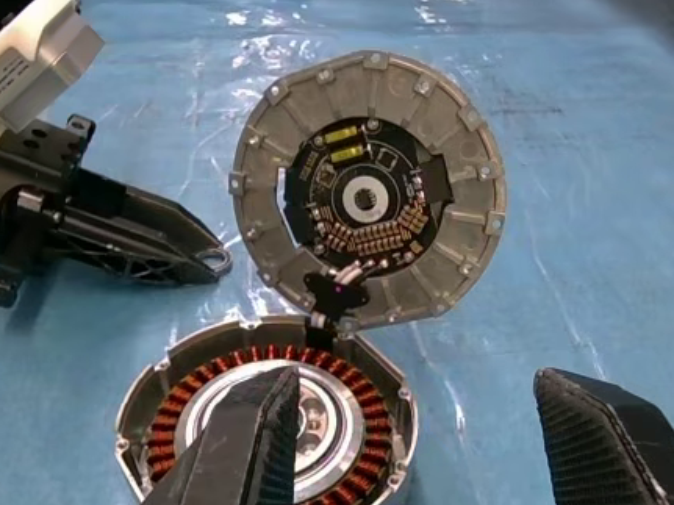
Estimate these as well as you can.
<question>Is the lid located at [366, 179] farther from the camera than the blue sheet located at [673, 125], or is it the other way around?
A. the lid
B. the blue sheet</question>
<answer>B.</answer>
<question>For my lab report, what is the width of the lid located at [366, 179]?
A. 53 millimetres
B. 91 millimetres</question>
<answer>B.</answer>
